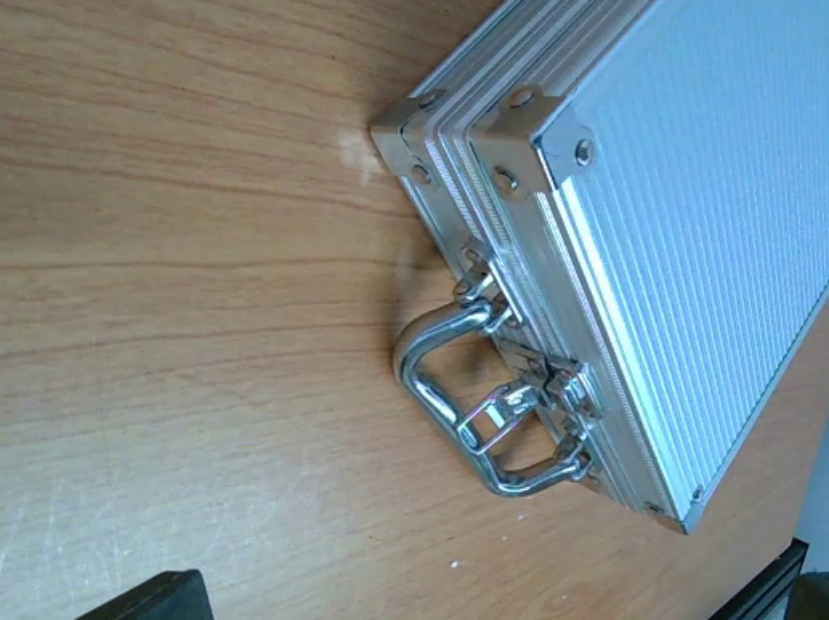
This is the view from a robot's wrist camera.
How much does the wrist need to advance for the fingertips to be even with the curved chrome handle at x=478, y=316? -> About 0.112 m
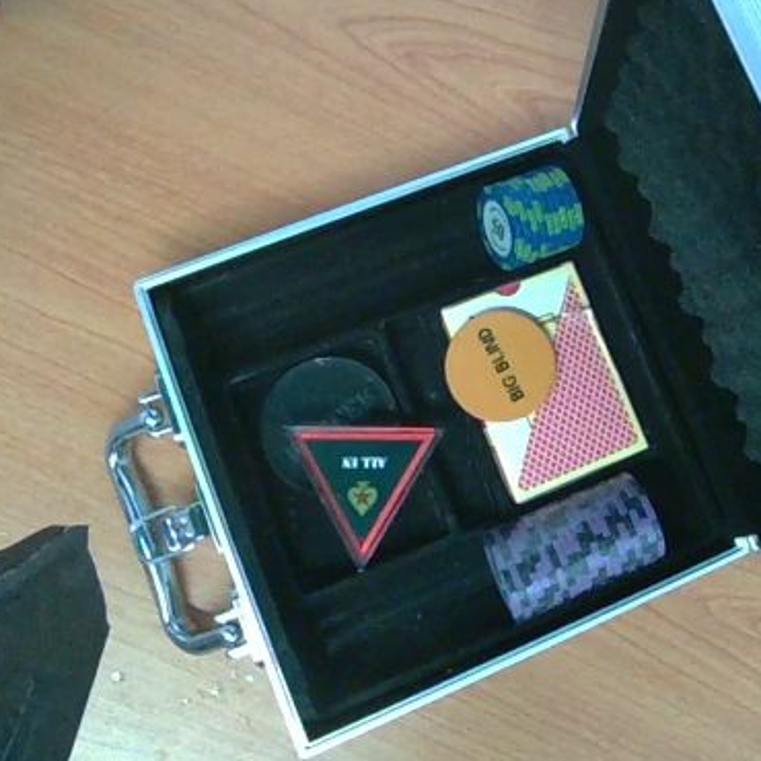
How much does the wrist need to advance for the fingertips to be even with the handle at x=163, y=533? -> About 0.190 m
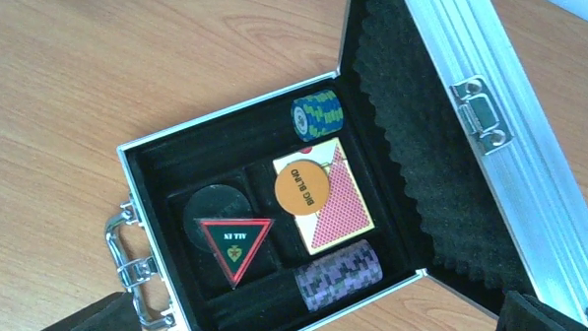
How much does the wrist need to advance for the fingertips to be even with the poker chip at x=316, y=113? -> About 0.262 m
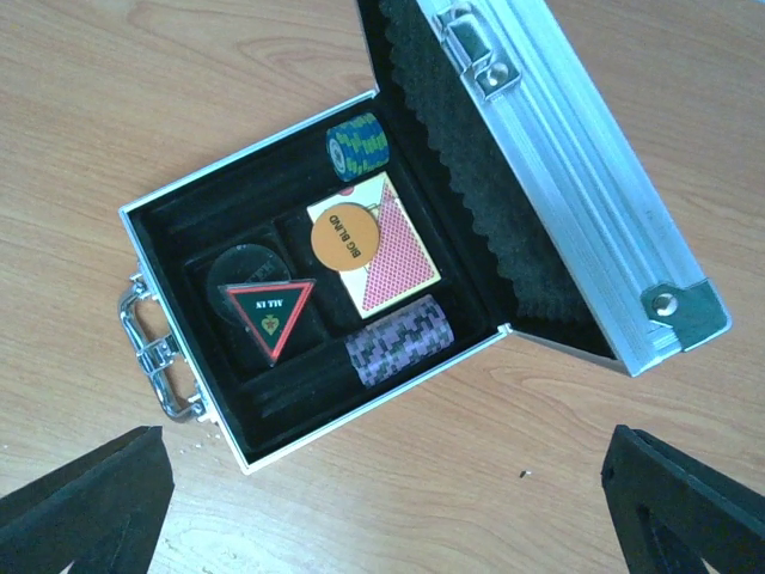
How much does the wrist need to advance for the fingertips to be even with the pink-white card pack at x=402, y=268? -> About 0.241 m
